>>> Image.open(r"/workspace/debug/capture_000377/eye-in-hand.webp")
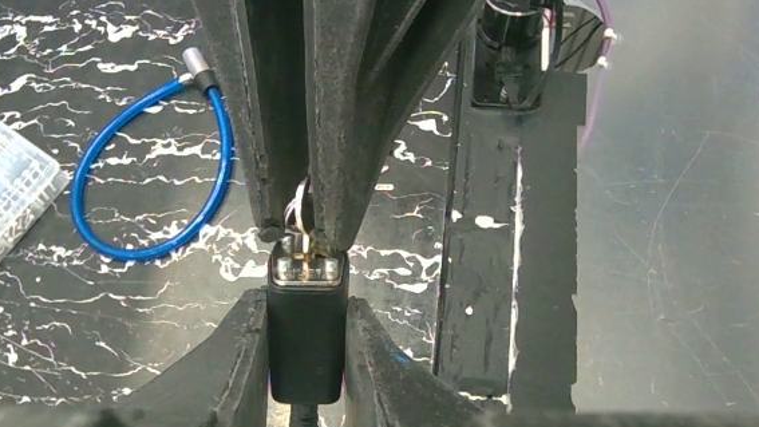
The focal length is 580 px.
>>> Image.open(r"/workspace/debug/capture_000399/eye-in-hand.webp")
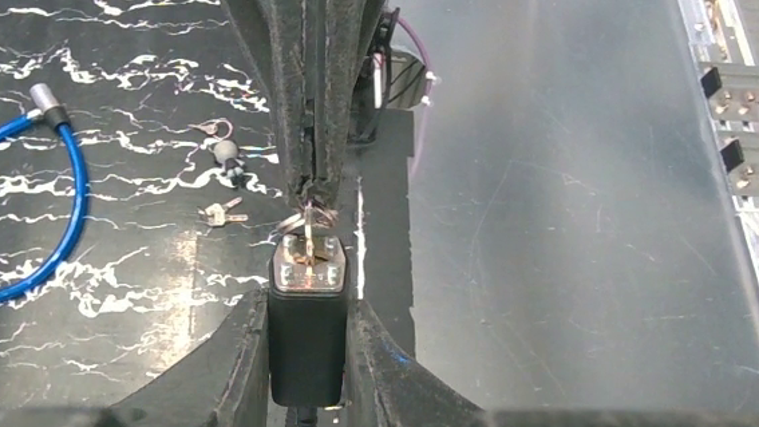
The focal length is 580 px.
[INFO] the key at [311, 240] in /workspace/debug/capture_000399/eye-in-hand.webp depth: 132 millimeters
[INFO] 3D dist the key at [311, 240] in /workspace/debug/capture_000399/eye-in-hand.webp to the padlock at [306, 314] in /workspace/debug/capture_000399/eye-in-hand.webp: 17 millimeters
